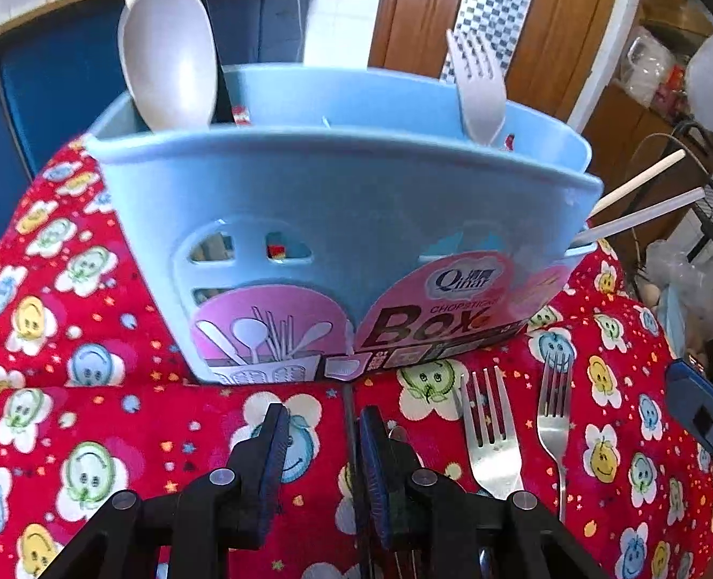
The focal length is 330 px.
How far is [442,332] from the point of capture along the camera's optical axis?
0.13 m

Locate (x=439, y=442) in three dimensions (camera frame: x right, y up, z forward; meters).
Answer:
(0.037, -0.064, 0.129)

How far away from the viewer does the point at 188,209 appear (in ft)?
0.21

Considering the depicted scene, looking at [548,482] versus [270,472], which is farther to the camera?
[548,482]

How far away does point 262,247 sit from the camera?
0.08 meters

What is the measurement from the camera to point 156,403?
11.5 cm

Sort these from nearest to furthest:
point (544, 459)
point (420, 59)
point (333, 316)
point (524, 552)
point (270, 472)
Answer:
point (524, 552) → point (270, 472) → point (333, 316) → point (544, 459) → point (420, 59)

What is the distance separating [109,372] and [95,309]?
0.04m

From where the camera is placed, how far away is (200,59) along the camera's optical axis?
0.245ft

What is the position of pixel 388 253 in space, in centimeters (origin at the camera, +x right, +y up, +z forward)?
(0.8, 1.0, 8.7)

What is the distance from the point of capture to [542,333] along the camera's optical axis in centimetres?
18.0

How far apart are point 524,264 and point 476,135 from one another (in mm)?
61

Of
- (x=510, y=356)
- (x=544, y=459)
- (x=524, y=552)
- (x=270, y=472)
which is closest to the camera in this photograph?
(x=524, y=552)

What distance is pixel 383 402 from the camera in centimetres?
13.6

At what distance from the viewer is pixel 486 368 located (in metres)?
0.16

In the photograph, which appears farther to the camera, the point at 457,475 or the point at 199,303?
the point at 457,475

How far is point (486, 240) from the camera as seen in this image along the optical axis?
3.63 inches

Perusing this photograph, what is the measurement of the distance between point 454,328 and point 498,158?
3.12 inches

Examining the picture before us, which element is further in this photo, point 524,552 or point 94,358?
point 94,358

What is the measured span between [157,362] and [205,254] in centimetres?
10.0

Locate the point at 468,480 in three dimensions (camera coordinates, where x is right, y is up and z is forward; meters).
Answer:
(0.050, -0.080, 0.119)

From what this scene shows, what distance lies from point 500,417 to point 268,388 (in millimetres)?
106

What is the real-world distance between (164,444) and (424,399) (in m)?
0.11
